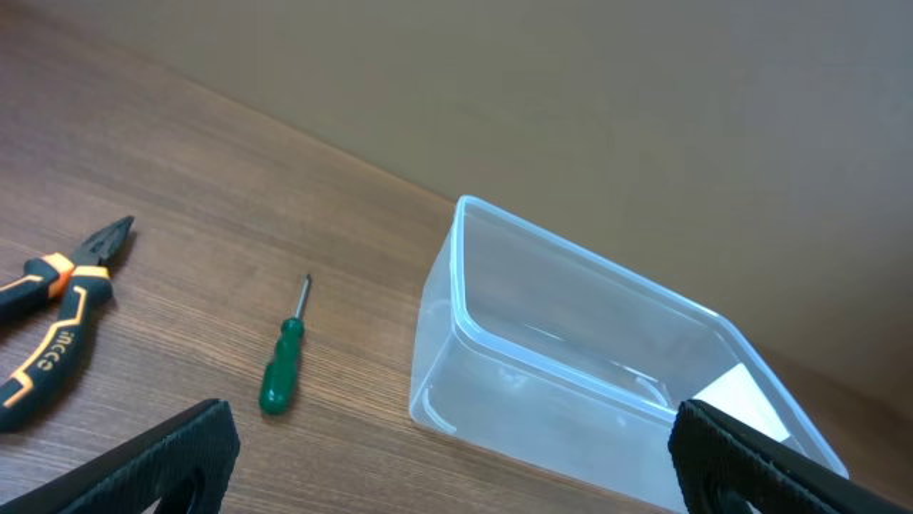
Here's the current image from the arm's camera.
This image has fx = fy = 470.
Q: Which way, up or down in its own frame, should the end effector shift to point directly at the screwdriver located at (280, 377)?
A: Go down.
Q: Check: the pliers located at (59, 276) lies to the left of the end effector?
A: Yes
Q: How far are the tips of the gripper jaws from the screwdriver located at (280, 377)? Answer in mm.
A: 207 millimeters.
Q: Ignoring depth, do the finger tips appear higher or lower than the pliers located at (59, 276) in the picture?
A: In the picture, the finger tips appear lower than the pliers located at (59, 276).
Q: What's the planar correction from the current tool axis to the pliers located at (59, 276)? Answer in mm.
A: In gripper coordinates, pointing the fingers straight at the pliers located at (59, 276) calls for a shift of 221 millimeters to the left and 48 millimeters down.
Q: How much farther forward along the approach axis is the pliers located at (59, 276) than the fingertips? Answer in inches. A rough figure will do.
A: Around 6 inches to go.
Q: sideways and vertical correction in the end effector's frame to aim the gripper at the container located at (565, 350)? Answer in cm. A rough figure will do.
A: Move the gripper 10 centimeters to the right and 20 centimeters down.
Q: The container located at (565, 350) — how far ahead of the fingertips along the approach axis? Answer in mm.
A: Approx. 292 millimeters.
